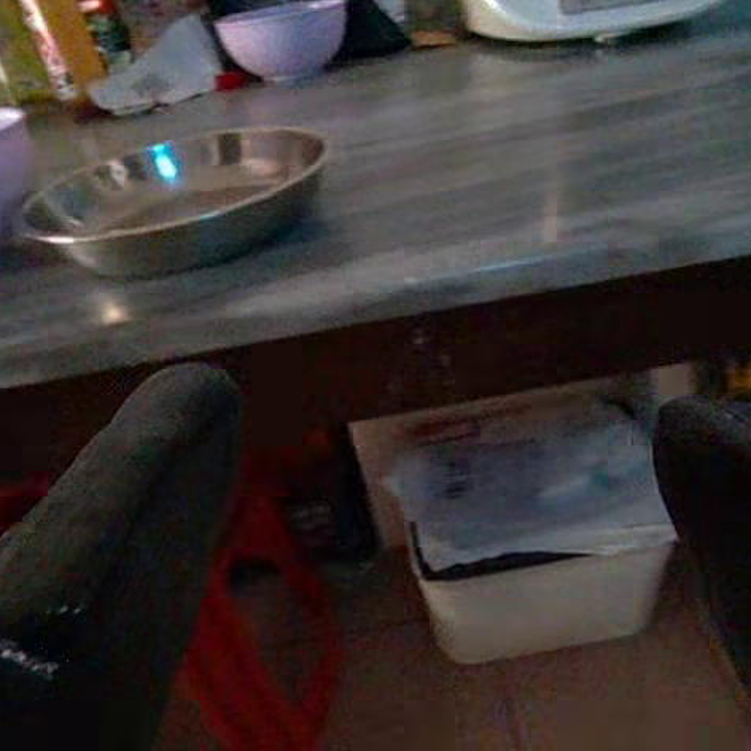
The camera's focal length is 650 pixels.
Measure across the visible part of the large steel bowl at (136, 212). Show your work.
Actual size ≈ 13.0 cm
Edges: (20, 236), (317, 177)
Size in the image = √((317 − 20)² + (236 − 177)²) = 303 px
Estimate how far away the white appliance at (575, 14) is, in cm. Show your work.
Actual size ≈ 21.8 cm
Edges: (465, 14), (697, 14)
Size in the image = 697 − 465 = 232 px
Depth = focal length × actual size / size in the image = 650 × 21.8 / 232 = 61.1 cm
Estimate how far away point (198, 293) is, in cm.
25.9
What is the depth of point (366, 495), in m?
0.995
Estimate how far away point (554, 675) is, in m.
0.858
